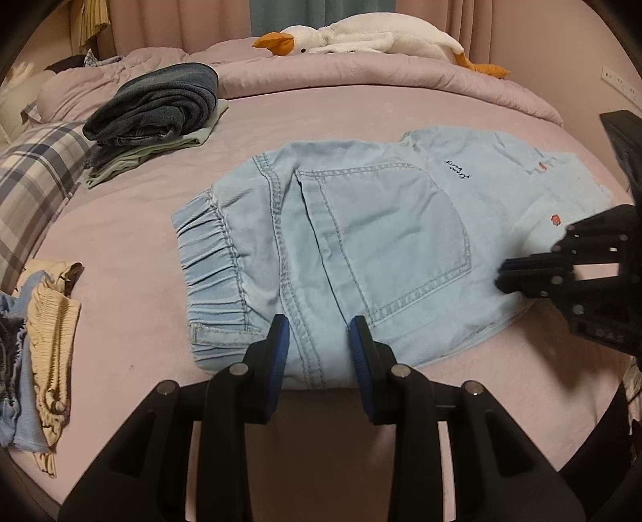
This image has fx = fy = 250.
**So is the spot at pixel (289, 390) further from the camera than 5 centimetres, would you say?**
Yes

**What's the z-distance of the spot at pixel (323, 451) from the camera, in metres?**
The camera is 0.089 metres from the spot at pixel (323, 451).

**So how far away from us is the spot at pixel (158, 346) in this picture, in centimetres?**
Somewhere near 11.9 centimetres.

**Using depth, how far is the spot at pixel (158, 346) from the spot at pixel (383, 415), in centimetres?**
That's roughly 13.0 centimetres.

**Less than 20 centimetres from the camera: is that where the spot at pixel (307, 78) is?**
No

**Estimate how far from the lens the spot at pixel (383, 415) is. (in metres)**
Roughly 0.063 metres.

